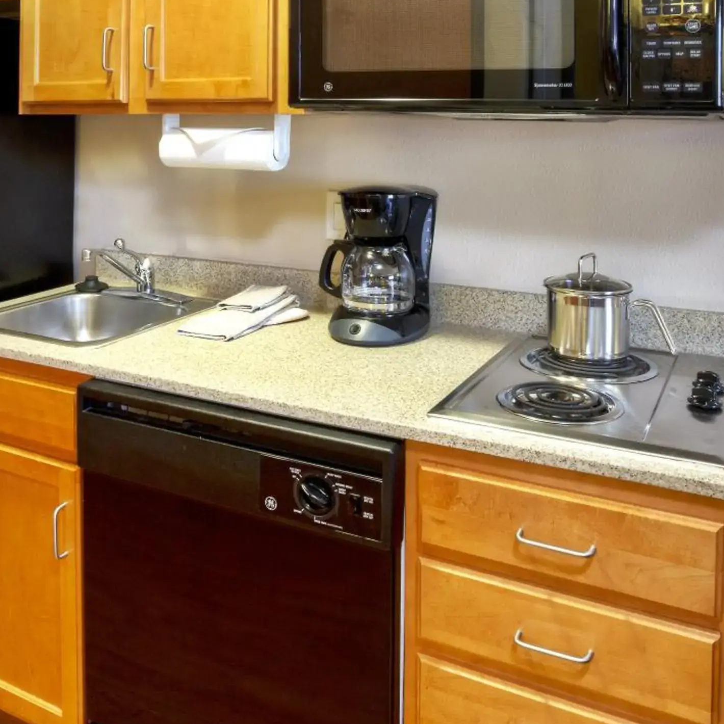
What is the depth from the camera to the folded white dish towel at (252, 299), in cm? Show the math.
Edges: (218, 305), (288, 288)
True size across the view ≈ 15.9 cm
Size in the image = √((288 - 218)² + (305 - 288)²) = 72 px
Focal length ≈ 930 px
Depth = focal length × true size / size in the image = 930 × 15.9 / 72 = 205.4 cm
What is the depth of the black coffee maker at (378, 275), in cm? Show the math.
Edges: (377, 185), (377, 346)
True size across the view ≈ 31.7 cm
Size in the image = 346 - 185 = 161 px
Depth = focal length × true size / size in the image = 930 × 31.7 / 161 = 183.1 cm
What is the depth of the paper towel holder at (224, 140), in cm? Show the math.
Edges: (158, 144), (290, 144)
True size across the view ≈ 28.5 cm
Size in the image = 290 - 158 = 132 px
Depth = focal length × true size / size in the image = 930 × 28.5 / 132 = 200.8 cm
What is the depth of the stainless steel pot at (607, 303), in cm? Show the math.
Edges: (547, 336), (673, 337)
True size across the view ≈ 21.9 cm
Size in the image = √((673 - 547)² + (337 - 336)²) = 126 px
Depth = focal length × true size / size in the image = 930 × 21.9 / 126 = 161.6 cm
